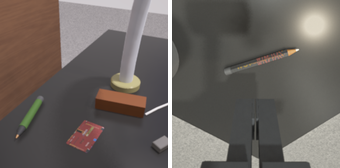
Is the pencil seen at (259, 61) less than 90mm out from the lens? Return a boolean.
Answer:
False
What distance separates the spot at (209, 56) from the camera? I need it in mm. Reply in plain English.
Answer:
Close to 194mm.
Say the depth of the spot at (209, 84). I need it in mm. Reply in plain English.
Answer:
Roughly 217mm from the viewpoint.
The spot at (220, 135) vs the spot at (294, 80): how much deeper into the scene is the first? I need it in mm. Reply in plain English.
Answer:
That's about 62mm.
300mm — is the spot at (318, 44) closer than that to the camera? Return a boolean.
Answer:
True
distance camera the spot at (202, 55)
I need it in mm. Reply in plain English.
Answer:
Around 193mm.
What is the direct line distance between the spot at (209, 56) and the pencil seen at (259, 61)? I need it in mm. Reply in plain English.
Answer:
I get 64mm.
